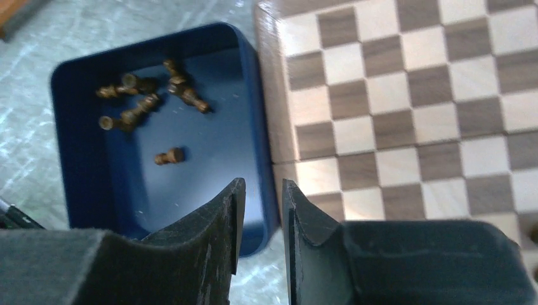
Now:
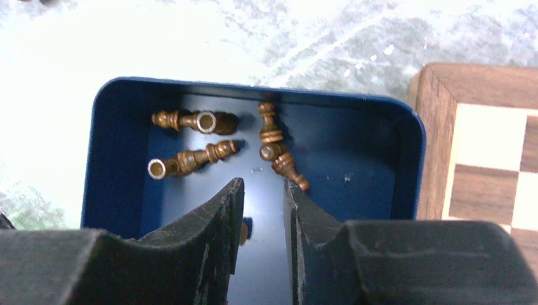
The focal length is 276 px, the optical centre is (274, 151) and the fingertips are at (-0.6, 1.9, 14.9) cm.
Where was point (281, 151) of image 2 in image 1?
[186, 89]
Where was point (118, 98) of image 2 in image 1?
[67, 79]
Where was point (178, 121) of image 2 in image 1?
[115, 90]
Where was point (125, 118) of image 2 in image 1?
[76, 95]
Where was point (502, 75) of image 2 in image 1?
out of view
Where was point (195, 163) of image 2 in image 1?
[134, 116]
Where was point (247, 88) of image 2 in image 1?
[151, 41]
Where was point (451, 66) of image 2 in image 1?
out of view
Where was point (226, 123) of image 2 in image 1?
[147, 82]
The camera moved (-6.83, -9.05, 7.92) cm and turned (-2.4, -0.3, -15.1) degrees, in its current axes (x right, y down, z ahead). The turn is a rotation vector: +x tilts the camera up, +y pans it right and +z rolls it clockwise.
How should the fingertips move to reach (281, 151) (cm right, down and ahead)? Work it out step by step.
Match in image 1: (186, 89)
Lens distortion: small
Corrected for the turn = (186, 89) rotated by (2.4, 0.3, 15.1) degrees = (207, 56)
Disparity in y = 56 - 151 = -95 px
Pixels from centre = 56 - 151 = -95 px
Depth = (focal length × move down - pixels from centre × move ahead) / disparity = (276 × (-9.05) - (-95) × 7.92) / (-95) = (-2497.8 - (-752.4)) / (-95) = -1745.4 / (-95) = 18.4 cm
Right of the camera = (x - centre x) × depth / focal length = (281 - 274) × 18.4 / 276 = 0.5 cm
Down from the camera = (y - centre y) × depth / focal length = (151 - 151) × 18.4 / 276 = 0.0 cm
From the fingertips = (right, down, depth) - fingertips = (0.5, 0.0, 18.4) - (-0.6, 1.9, 14.9) = (1.1, -1.9, 3.5) cm
Between the fingers? no
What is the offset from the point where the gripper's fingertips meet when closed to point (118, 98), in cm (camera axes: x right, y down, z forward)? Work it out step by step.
Match in image 1: (67, 79)
Lens distortion: small
Corrected for the turn = (67, 79) rotated by (2.4, 0.3, 15.1) degrees = (94, 15)
Disparity in y = 15 - 98 = -83 px
Pixels from centre = 15 - 151 = -136 px
Depth = (focal length × move down - pixels from centre × move ahead) / disparity = (276 × (-9.05) - (-136) × 7.92) / (-83) = (-2497.8 - (-1077.12)) / (-83) = -1420.68 / (-83) = 17.1 cm
Right of the camera = (x - centre x) × depth / focal length = (118 - 274) × 17.1 / 276 = -9.7 cm
Down from the camera = (y - centre y) × depth / focal length = (98 - 151) × 17.1 / 276 = -3.3 cm
From the fingertips = (right, down, depth) - fingertips = (-9.7, -3.3, 17.1) - (-0.6, 1.9, 14.9) = (-9.1, -5.2, 2.2) cm
Between the fingers? no
